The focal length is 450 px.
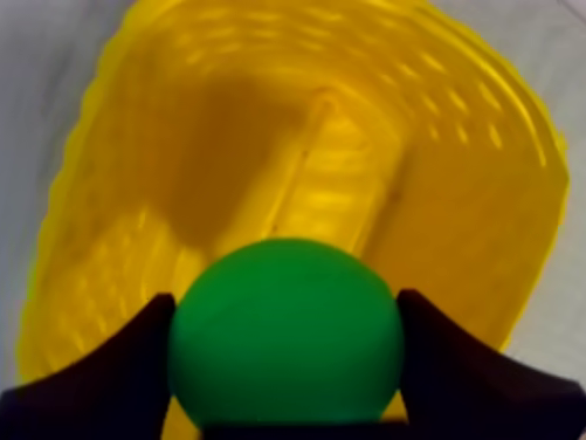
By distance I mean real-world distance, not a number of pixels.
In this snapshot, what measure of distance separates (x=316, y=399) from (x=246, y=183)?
0.518 feet

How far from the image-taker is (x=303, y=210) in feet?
0.835

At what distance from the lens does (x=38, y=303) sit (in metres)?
0.147

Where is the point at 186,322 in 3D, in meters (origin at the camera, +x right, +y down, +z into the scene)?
(-0.028, 0.027, 0.114)

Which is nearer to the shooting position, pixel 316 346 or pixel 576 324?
pixel 316 346

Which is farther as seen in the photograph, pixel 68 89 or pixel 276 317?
pixel 68 89

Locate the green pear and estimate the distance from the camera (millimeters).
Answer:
(285, 335), 108 millimeters

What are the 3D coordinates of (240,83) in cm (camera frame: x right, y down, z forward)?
(-2.7, -7.1, 22.8)

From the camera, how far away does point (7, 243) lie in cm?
24.8

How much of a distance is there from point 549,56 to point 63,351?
32.5 centimetres

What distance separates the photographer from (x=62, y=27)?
0.744 feet

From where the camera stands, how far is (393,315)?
0.392 ft

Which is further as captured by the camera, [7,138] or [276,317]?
[7,138]

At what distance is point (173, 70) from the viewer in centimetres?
18.9

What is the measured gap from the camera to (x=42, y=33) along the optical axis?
0.742 ft

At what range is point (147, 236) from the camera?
22.3 centimetres

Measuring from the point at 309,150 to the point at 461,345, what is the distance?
17.1cm

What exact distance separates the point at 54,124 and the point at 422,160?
0.213 metres
